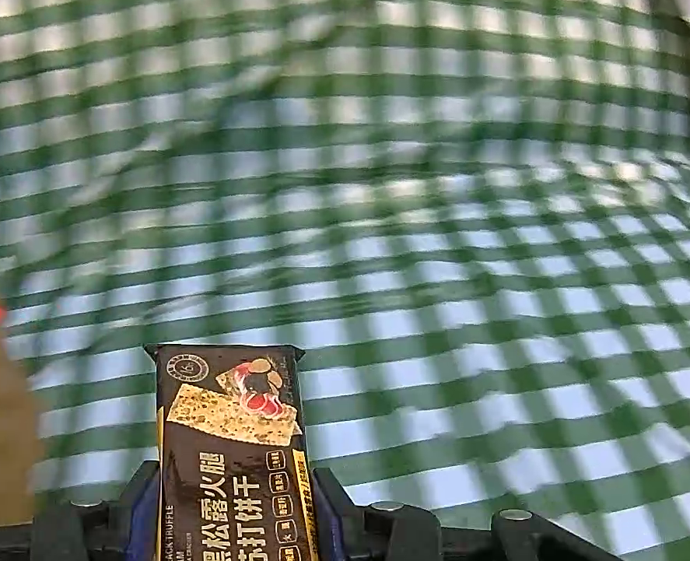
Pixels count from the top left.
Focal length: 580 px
- additional distance pixel <489, 18> beyond the black cracker pack at <233, 482>: 504 millimeters
- sensor-to-pixel <626, 109> distance: 684 millimeters
- nearer the camera, pixel <434, 488> or pixel <334, 65>: Pixel <434, 488>
- measured depth of pixel <120, 248>: 596 millimeters
- true distance the black cracker pack at <233, 482> to pixel <651, 221>: 611 millimeters
